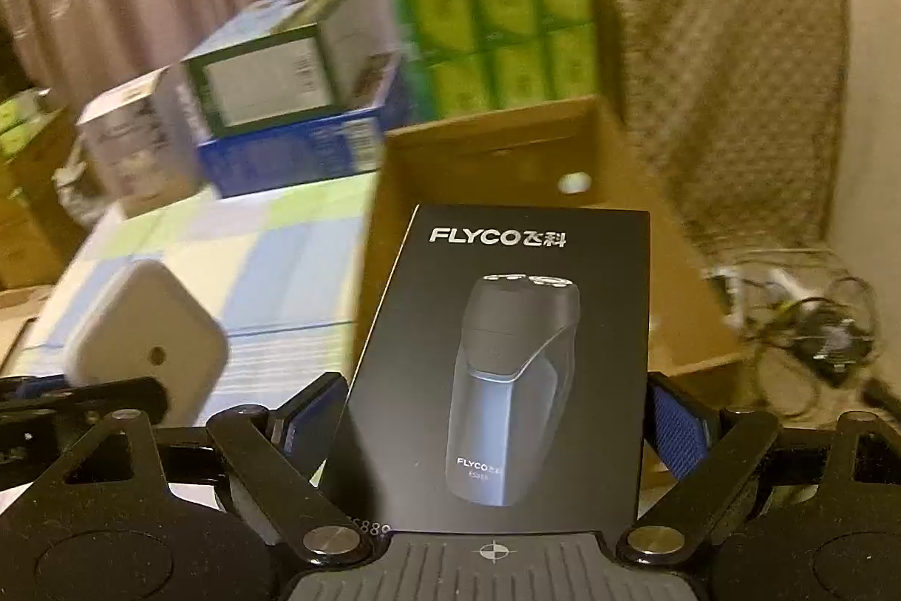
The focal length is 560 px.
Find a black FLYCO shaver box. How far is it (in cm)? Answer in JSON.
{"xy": [506, 373], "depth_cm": 12.4}
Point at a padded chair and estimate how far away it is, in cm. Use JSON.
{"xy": [732, 92], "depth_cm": 78.9}
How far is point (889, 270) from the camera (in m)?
0.74
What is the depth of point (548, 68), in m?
0.70
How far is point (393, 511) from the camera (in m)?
0.11
